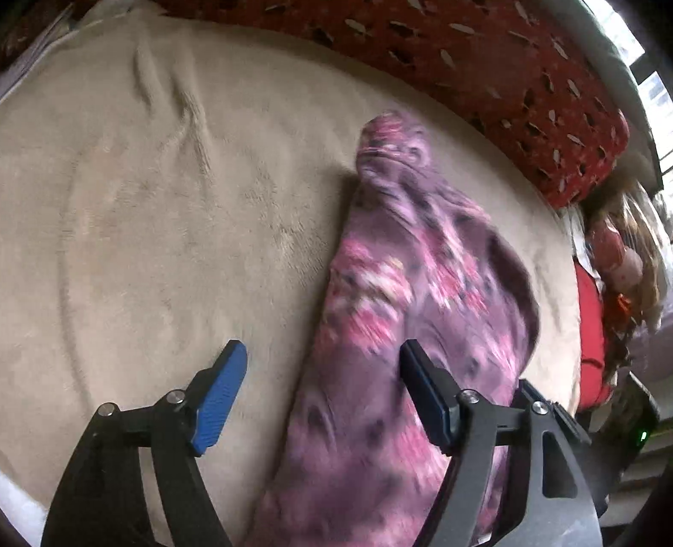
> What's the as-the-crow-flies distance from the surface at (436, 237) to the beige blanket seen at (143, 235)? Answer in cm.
about 15.4 cm
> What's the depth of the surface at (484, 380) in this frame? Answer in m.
about 0.121 m
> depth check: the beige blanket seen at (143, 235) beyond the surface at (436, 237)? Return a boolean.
false
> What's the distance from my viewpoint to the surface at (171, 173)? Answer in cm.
about 11.7 cm
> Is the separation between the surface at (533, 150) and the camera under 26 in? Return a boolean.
true
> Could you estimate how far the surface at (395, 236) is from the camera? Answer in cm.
about 12.4 cm
